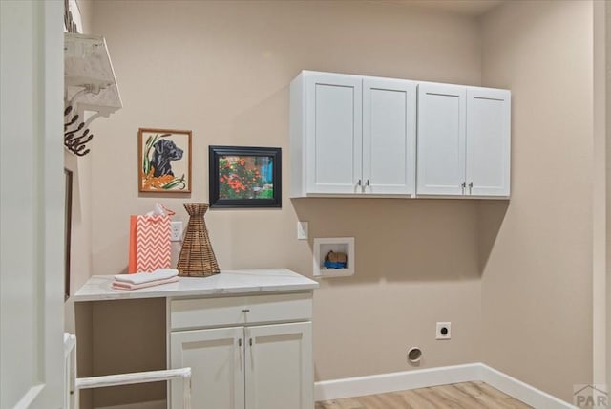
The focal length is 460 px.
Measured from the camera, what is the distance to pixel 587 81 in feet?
8.53

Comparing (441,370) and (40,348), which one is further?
(441,370)

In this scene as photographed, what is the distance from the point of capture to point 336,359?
10.1ft

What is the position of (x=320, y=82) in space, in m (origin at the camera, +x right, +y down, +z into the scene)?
(0.09, -0.73, 2.74)

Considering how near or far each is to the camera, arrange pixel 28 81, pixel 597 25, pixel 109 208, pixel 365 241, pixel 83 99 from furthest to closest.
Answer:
pixel 365 241, pixel 109 208, pixel 83 99, pixel 597 25, pixel 28 81

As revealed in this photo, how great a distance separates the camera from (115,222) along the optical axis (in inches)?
105

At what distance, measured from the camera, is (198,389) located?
2189 millimetres

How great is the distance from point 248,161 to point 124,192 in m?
0.76

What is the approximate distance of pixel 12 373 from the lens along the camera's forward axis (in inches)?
27.9

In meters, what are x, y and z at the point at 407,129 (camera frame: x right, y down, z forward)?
(0.65, -0.48, 2.92)

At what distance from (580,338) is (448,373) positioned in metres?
0.98

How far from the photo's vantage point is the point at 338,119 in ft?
9.11

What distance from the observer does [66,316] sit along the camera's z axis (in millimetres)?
1909

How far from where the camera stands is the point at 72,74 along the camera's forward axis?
1.49 m

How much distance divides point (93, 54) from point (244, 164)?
1.57 m

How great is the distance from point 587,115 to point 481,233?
3.68ft

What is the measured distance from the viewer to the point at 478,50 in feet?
11.2

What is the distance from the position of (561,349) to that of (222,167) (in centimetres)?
231

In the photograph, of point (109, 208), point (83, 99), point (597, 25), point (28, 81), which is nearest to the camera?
point (28, 81)

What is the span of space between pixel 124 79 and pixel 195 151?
570 millimetres

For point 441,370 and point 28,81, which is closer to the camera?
point 28,81

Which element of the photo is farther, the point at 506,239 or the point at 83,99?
the point at 506,239

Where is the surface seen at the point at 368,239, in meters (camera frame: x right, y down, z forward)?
(0.43, 0.24, 3.17)
